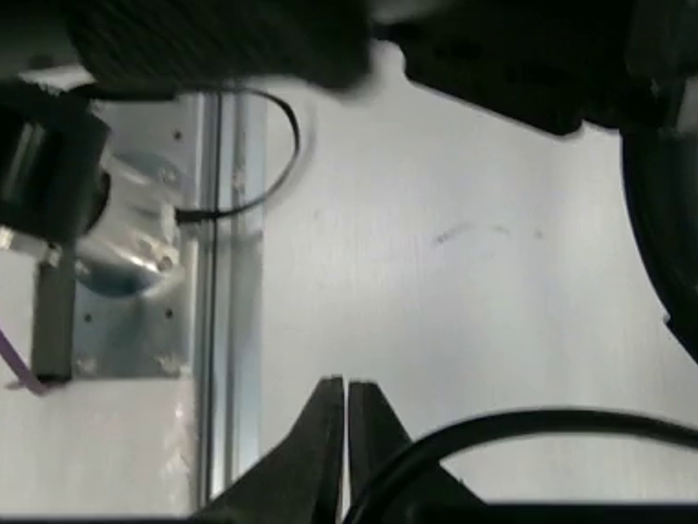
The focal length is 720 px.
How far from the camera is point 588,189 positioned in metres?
0.409

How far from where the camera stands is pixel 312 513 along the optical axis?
0.249 feet

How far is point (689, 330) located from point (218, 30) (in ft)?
0.472

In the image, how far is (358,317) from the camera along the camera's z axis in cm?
43.0

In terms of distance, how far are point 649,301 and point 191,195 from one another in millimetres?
282

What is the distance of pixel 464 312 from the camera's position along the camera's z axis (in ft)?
1.358

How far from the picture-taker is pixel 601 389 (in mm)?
387

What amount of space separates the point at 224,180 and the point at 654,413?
0.291 metres

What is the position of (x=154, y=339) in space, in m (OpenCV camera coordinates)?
(-0.122, 0.049, 0.451)

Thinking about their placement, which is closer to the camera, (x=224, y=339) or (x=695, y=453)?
(x=695, y=453)

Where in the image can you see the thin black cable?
(579, 418)

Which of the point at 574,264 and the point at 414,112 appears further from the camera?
the point at 414,112

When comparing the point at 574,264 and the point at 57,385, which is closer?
the point at 574,264

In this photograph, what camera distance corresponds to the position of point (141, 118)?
481mm

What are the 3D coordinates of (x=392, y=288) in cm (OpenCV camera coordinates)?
(2.6, 1.6, 42.8)

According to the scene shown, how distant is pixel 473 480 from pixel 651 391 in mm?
106

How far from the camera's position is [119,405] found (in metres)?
0.454

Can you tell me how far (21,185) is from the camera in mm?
329
